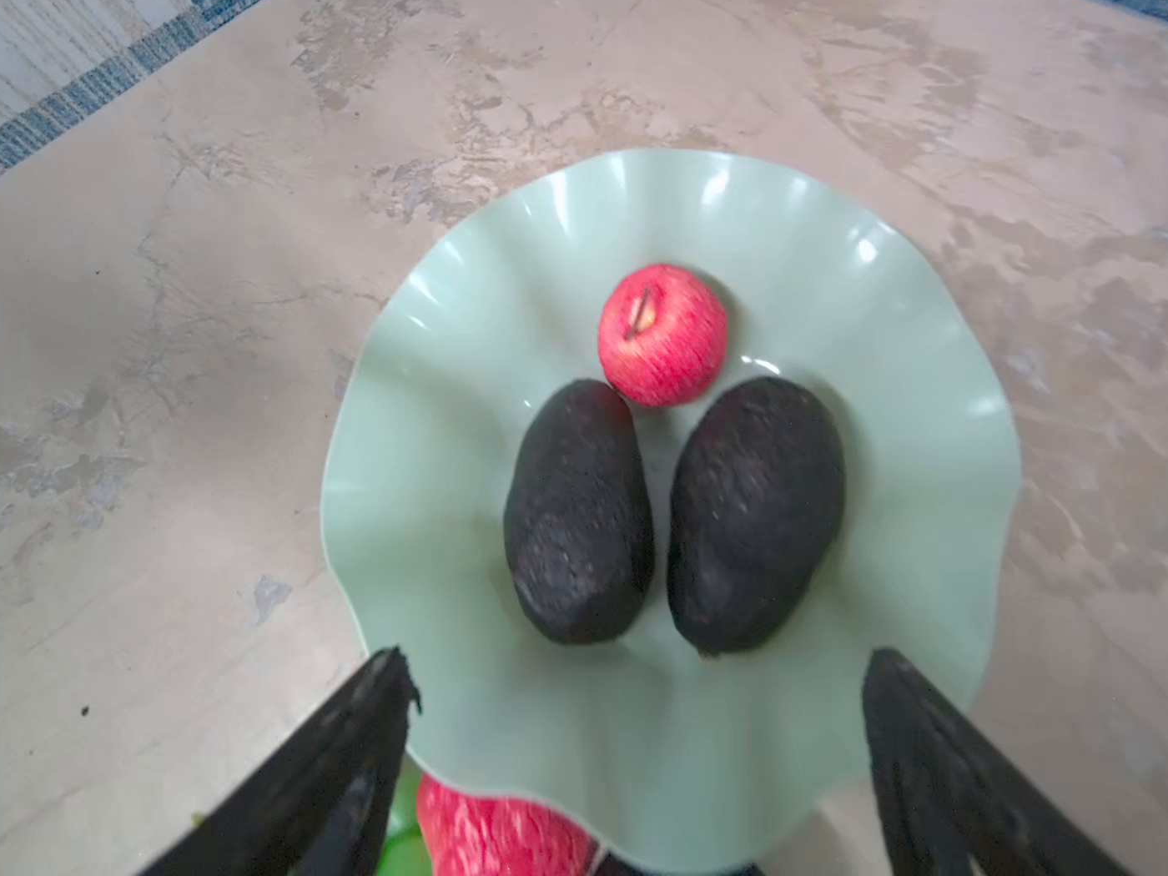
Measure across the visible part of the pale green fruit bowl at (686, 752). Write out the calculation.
Physical size: about 21.7 cm
Edge pixels: (464, 222), (863, 775)
Size in the image = sqrt((863 - 464)^2 + (775 - 222)^2) = 682 px
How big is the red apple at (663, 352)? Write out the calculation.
Physical size: about 5.4 cm
Edge pixels: (663, 264), (663, 405)
Size in the image = 405 - 264 = 141 px
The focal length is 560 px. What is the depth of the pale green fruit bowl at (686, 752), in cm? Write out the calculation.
Depth = focal length * physical size / size in the image = 560 * 21.7 / 682 = 17.8 cm
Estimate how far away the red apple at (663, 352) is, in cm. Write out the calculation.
Depth = focal length * physical size / size in the image = 560 * 5.4 / 141 = 21.4 cm
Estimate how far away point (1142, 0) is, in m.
0.356
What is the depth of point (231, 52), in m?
0.413
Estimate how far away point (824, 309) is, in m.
0.232
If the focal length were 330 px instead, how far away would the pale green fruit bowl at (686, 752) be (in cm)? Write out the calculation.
Depth = focal length * physical size / size in the image = 330 * 21.7 / 682 = 10.5 cm
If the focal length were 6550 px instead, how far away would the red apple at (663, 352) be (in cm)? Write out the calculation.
Depth = focal length * physical size / size in the image = 6550 * 5.4 / 141 = 250.9 cm
